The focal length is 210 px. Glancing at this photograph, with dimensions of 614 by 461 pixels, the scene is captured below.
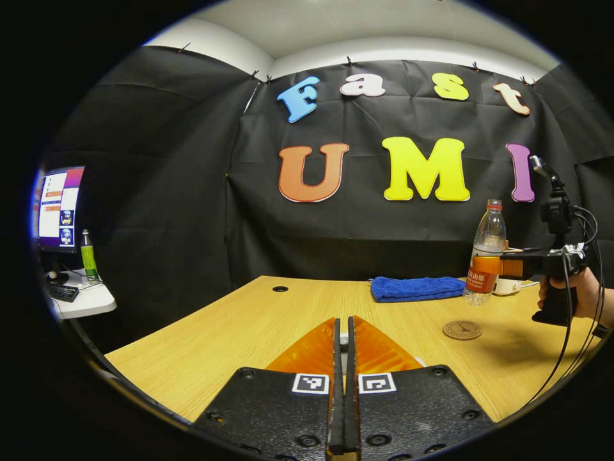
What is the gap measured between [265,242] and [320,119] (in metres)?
0.684

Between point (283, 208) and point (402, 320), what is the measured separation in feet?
2.107

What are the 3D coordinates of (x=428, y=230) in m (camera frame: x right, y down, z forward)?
(0.425, -0.004, 0.630)

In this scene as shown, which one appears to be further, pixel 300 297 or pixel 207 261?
pixel 207 261

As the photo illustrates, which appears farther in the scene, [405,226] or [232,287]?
[232,287]

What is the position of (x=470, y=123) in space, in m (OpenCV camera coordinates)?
(0.652, -0.535, 0.541)

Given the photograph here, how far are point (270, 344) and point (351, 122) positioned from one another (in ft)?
3.091

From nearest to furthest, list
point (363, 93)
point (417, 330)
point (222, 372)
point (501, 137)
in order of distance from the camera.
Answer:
point (222, 372)
point (417, 330)
point (501, 137)
point (363, 93)

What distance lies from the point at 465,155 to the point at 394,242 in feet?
1.620

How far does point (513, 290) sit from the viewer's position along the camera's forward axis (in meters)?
0.332

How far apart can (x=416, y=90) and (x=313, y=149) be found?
0.610m

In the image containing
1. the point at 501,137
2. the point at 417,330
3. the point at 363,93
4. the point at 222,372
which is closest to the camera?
the point at 222,372

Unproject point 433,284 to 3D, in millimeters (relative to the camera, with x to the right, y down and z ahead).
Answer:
(380, 190, 518)

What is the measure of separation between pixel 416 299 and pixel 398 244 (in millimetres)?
256

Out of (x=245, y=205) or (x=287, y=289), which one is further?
(x=245, y=205)

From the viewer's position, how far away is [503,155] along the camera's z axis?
47.1 cm

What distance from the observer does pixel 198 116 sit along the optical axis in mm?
705

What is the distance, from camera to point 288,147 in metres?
0.872

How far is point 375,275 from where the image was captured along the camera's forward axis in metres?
0.714

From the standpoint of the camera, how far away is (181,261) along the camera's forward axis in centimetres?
71.3

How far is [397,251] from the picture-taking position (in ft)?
2.213

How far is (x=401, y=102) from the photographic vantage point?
2.230ft

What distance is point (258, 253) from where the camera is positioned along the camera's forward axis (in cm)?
89.0
